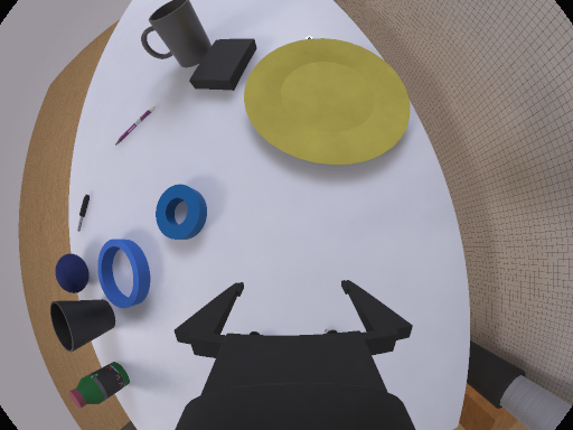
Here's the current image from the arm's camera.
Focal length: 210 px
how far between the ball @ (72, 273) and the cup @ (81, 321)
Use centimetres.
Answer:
~8.5 centimetres
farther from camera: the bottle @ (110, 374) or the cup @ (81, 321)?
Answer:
The bottle
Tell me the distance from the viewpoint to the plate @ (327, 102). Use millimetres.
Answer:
~240 millimetres
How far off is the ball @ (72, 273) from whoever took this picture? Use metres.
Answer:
~0.202 metres
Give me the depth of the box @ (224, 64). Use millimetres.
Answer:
~243 millimetres
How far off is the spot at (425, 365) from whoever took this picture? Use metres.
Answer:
~0.190 metres
